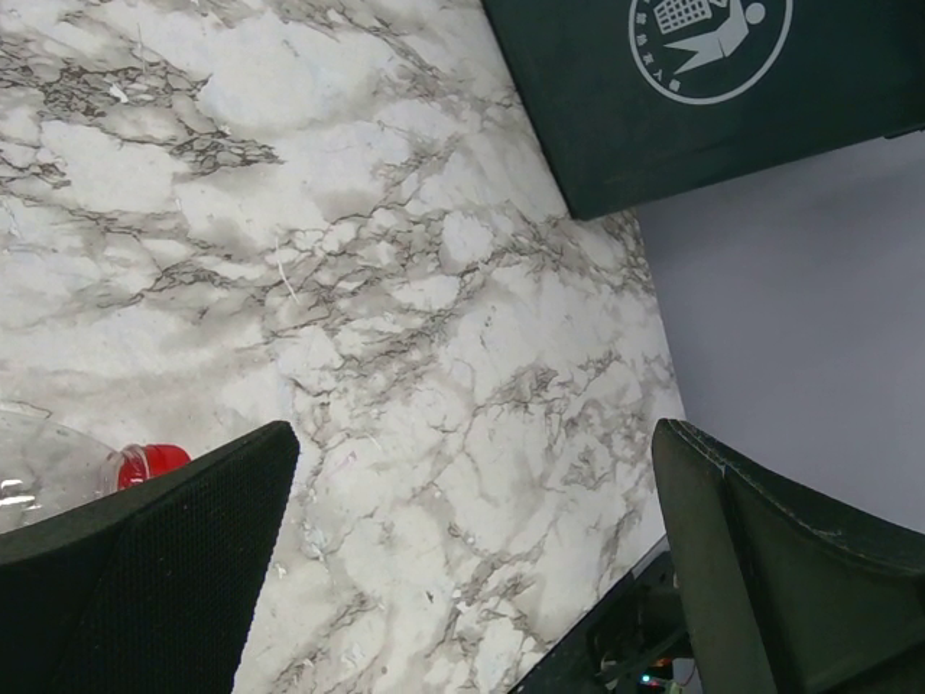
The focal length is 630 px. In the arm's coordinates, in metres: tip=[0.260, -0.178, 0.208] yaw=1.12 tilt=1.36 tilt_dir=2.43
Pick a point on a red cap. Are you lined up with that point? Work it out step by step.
Red cap: at (142, 459)
Spot straight below the gripper: (113, 502)
Gap right in the image ≈ -0.009 m, after correcting for the viewing angle (in raw pixels, the point is right of the landing spot)
Gap up in the image ≈ 0.012 m
Image right, in the arm's axes = (cos(yaw), sin(yaw)) = (cos(1.12), sin(1.12)) = (0.436, 0.900)
Image up, in the arm's axes = (-sin(yaw), cos(yaw)) = (-0.900, 0.436)
Move = gap right × image right + gap up × image up = -0.009 × (0.436, 0.900) + 0.012 × (-0.900, 0.436) = (-0.015, -0.003) m
Target = tip + move = (0.260, -0.178) + (-0.015, -0.003) = (0.245, -0.181) m
Distance to move = √((-0.015)² + (-0.003)²) = 0.015 m
Lined up (within 0.02 m)? 0.015 < 0.02, so yes
